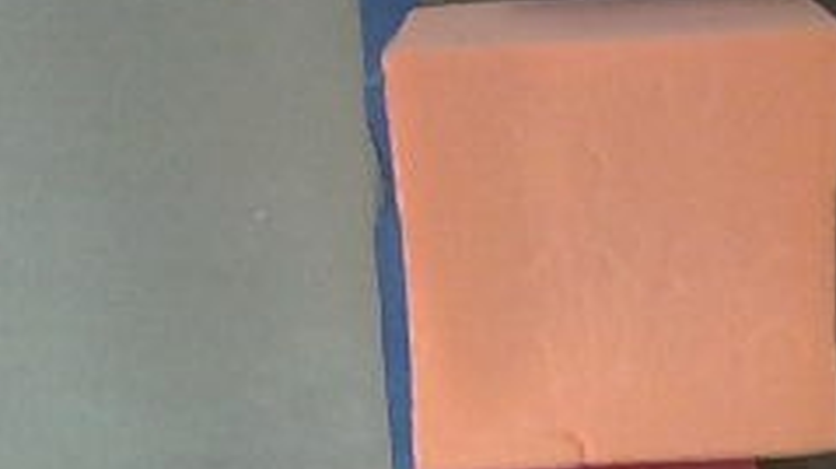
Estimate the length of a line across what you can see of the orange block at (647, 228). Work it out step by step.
Actual size ≈ 5.9 cm
Endpoints: (402, 243), (835, 217)
Apparent size = √((835 - 402)² + (243 - 217)²) = 434 px
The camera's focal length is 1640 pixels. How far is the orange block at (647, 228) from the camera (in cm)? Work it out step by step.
Depth = focal length · actual size / apparent size = 1640 · 5.9 / 434 = 22.3 cm
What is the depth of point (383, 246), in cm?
28.1
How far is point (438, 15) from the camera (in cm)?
25.6
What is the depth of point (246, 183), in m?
0.277
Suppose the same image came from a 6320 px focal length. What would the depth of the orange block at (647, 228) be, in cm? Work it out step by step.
Depth = focal length · actual size / apparent size = 6320 · 5.9 / 434 = 85.9 cm
